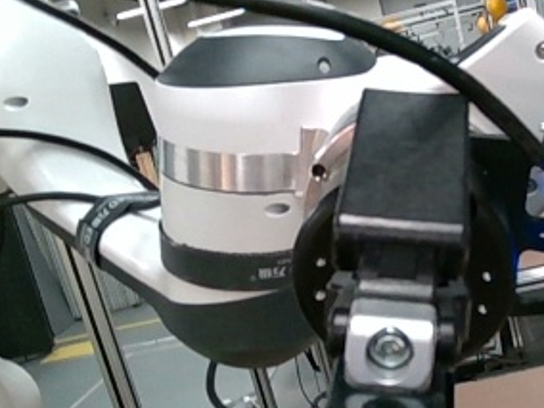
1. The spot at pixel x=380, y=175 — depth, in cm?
16.6 centimetres
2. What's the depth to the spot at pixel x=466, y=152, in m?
0.175 metres
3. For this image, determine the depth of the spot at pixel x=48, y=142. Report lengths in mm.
447 millimetres
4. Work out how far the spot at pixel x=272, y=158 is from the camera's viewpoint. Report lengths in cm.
28.3 centimetres
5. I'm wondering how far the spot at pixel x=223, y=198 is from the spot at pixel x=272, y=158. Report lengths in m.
0.029 metres
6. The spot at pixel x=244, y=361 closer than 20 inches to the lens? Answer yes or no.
Yes
